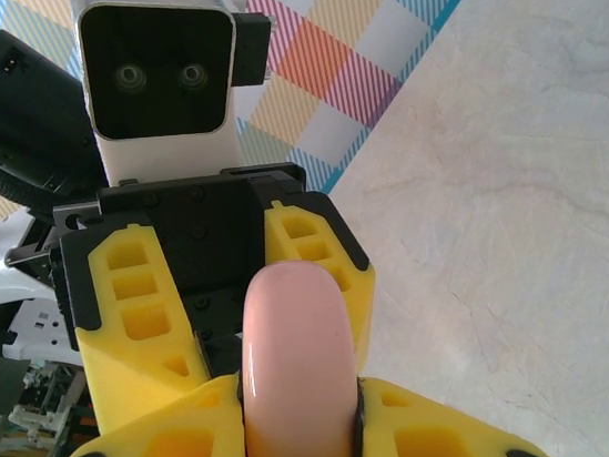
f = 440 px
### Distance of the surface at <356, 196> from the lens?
63.7 cm

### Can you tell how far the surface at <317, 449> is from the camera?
7.0 cm

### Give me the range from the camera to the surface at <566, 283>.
31.8 cm

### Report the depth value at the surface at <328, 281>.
8.3 cm

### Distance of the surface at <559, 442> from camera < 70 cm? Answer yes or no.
yes

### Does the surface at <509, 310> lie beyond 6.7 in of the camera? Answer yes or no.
yes

